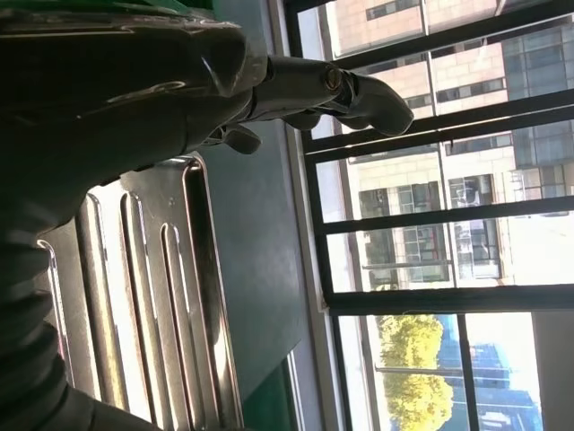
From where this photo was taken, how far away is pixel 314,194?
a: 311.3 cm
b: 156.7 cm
a
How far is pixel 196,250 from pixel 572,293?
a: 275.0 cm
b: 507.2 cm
a
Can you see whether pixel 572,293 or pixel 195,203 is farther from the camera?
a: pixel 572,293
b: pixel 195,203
a
